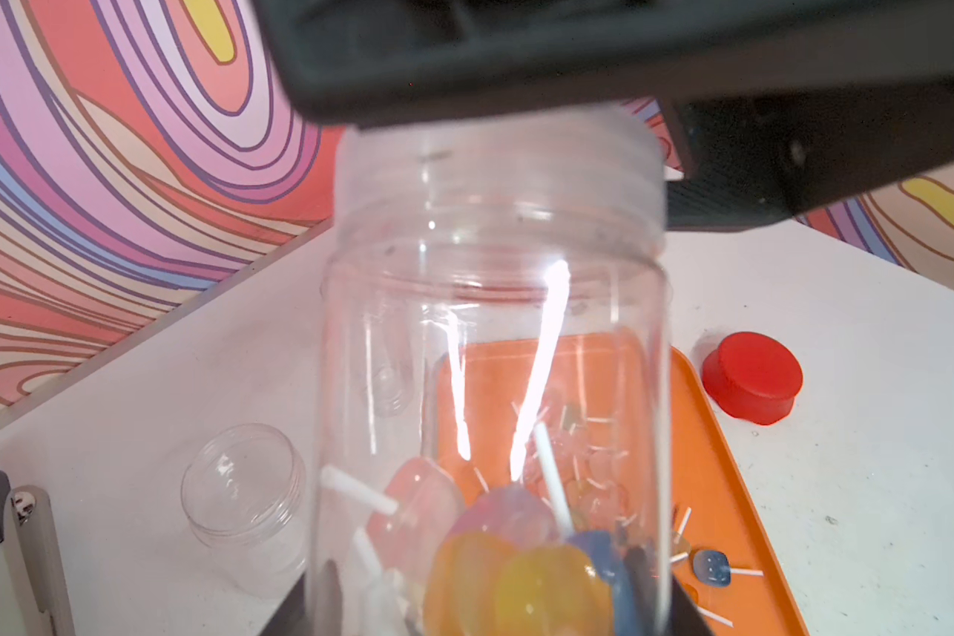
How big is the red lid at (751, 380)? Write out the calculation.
Actual size ≈ 7.2 cm
Endpoints: (723, 409), (785, 347)
Size in the image = √((785 − 723)² + (409 − 347)²) = 88 px
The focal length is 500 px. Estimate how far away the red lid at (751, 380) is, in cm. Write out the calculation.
Depth = focal length × actual size / size in the image = 500 × 7.2 / 88 = 40.9 cm
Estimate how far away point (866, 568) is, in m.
0.332
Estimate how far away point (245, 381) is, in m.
0.437
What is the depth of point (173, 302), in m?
0.515
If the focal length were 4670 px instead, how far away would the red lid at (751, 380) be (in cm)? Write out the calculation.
Depth = focal length × actual size / size in the image = 4670 × 7.2 / 88 = 382.1 cm
